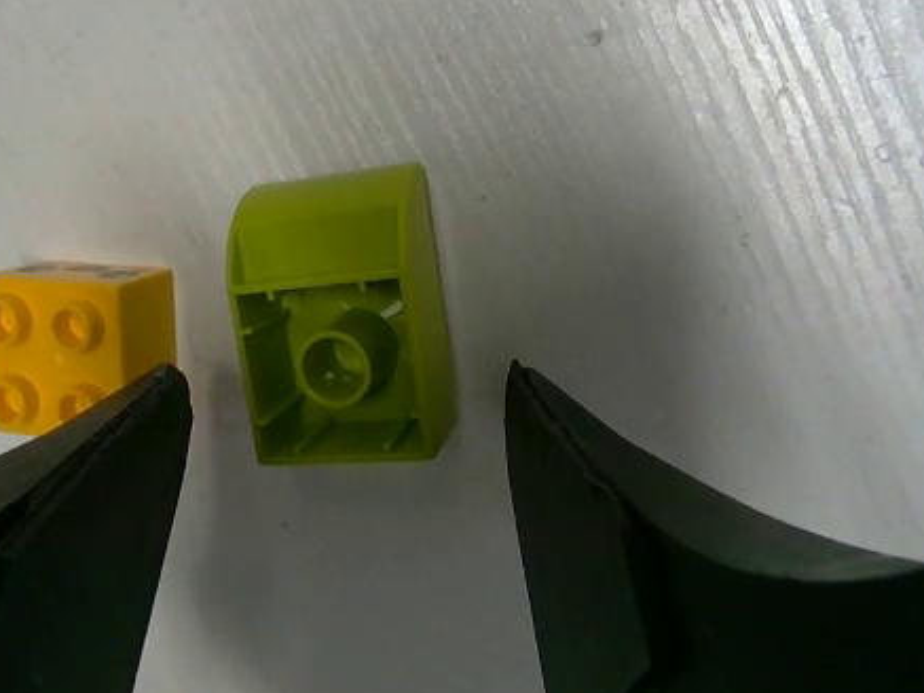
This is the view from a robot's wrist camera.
**Question:** Looking through the back of a transparency of this image, is the upturned lime lego seen at (335,349) on the right or left of the orange-yellow lego seen at (68,343)?
**Answer:** left

**Question:** A list of the two items meant to run from left to right was accidentally written right to left. Which item heads that mistaken list, the upturned lime lego seen at (335,349) or the orange-yellow lego seen at (68,343)?
**Answer:** the upturned lime lego

